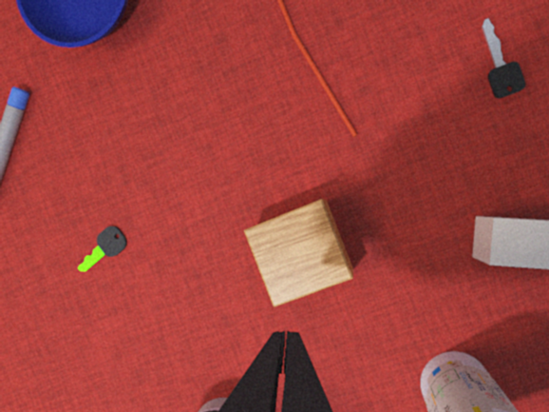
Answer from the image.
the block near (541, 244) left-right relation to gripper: Right
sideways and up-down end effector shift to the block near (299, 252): Right: 0.5 centimeters; up: 1.5 centimeters
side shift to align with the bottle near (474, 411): Right: 9.0 centimeters
